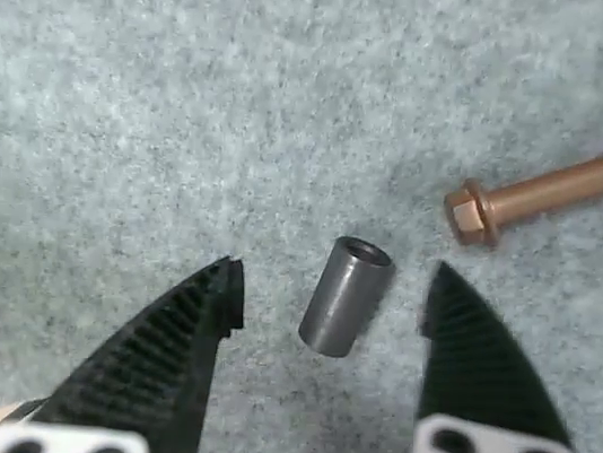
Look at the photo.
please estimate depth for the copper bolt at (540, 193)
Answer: roughly 14.0 cm
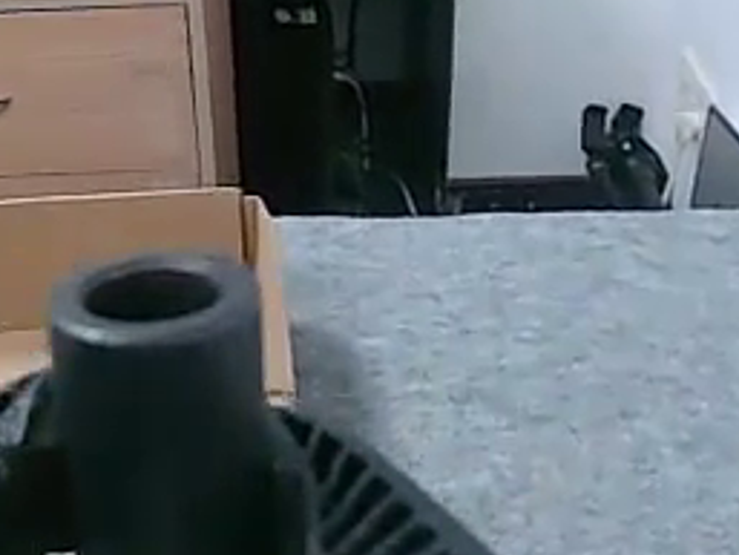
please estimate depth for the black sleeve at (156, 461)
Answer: roughly 11.6 cm
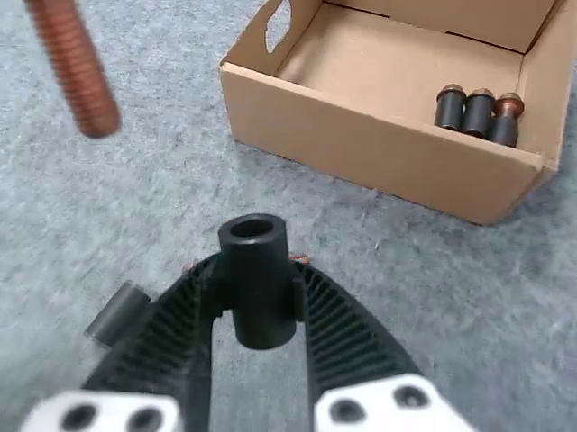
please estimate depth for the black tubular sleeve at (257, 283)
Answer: roughly 11.5 cm
